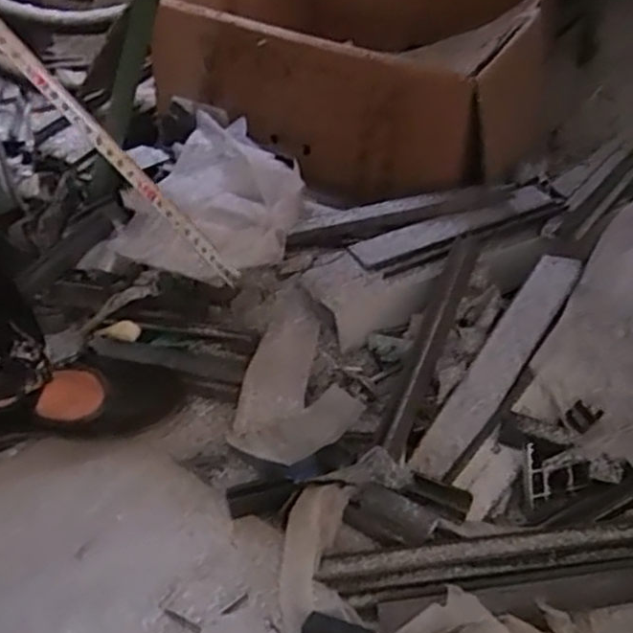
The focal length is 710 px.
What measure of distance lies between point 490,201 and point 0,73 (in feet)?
3.002

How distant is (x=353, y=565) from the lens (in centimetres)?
60.5

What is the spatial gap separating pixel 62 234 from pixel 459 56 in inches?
28.38

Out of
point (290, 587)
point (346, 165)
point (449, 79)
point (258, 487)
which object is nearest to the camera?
point (290, 587)

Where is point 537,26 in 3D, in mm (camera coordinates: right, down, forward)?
(321, -418, 1044)

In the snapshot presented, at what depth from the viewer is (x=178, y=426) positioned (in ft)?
2.457

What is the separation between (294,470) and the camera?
2.246ft

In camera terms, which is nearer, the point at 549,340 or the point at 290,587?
the point at 290,587

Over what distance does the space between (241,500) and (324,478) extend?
0.080m

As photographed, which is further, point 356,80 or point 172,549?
point 356,80

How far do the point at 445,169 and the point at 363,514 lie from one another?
1.522 feet

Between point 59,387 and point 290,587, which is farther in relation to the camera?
point 59,387

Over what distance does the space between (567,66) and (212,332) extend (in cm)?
80.6

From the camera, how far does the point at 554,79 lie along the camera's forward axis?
1.222 metres

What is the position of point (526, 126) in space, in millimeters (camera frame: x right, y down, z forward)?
(320, -287, 1087)

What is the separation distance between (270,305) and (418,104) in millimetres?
312

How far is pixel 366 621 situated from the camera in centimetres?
55.5

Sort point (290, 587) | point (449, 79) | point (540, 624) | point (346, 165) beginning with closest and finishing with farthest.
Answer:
point (540, 624)
point (290, 587)
point (449, 79)
point (346, 165)

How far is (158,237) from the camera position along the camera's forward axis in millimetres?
878

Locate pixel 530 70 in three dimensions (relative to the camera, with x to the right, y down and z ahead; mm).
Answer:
(317, -363, 1065)

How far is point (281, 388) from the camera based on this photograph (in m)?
0.760

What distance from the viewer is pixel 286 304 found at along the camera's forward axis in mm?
835

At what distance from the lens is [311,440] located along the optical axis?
2.279ft
